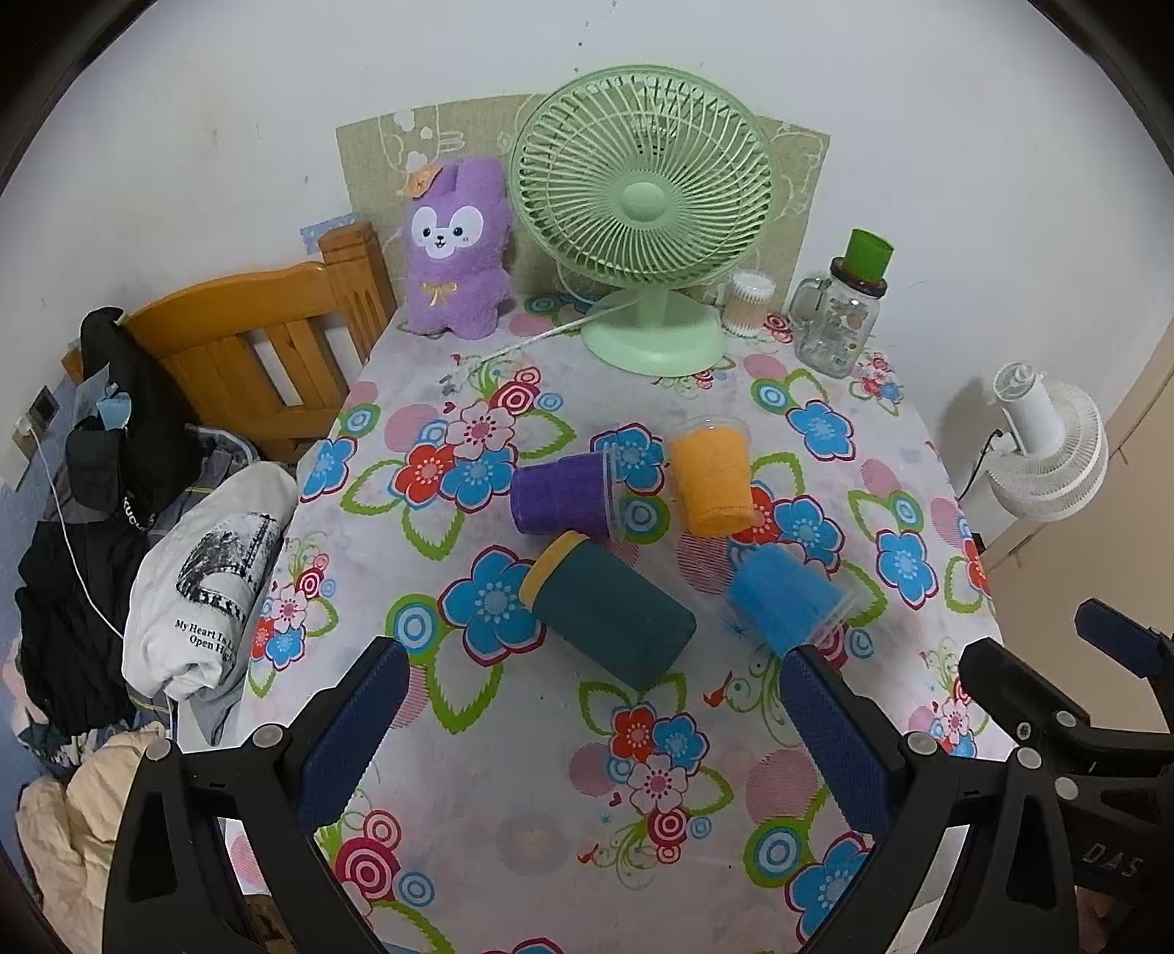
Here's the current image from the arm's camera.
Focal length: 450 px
The green desk fan and the purple plush rabbit differ in depth, and the closer of them is the green desk fan.
The longest visible dimension of the orange cup at 706,448 is 0.096 m.
As the crow flies, the purple cup at 564,494 to the purple plush rabbit at 458,227 is 0.346 m.
Weighing the orange cup at 706,448 against the cotton swab jar at 752,289 for camera distance, the nearer is the orange cup.
The physical width of the orange cup at 706,448 comes out to 0.061 m.
Measured point to point, the cotton swab jar at 752,289 and the orange cup at 706,448 are 0.281 m apart.
